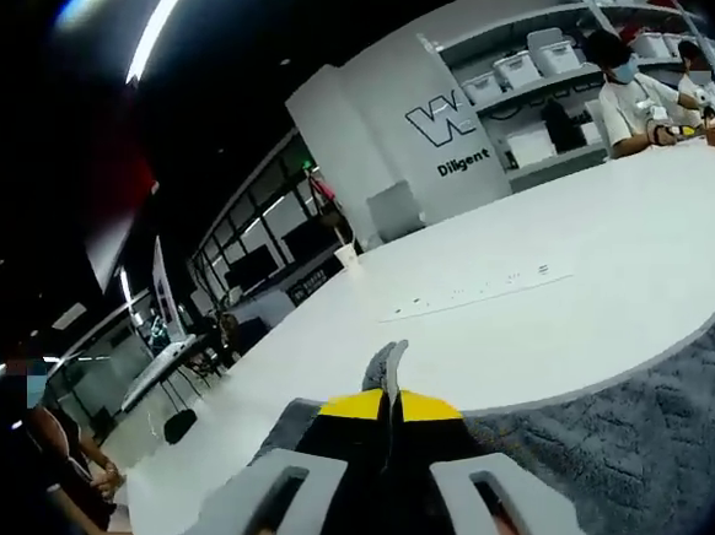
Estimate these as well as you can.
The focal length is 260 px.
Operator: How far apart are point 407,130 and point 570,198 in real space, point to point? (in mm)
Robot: 2235 millimetres
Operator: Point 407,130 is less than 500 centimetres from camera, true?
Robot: yep
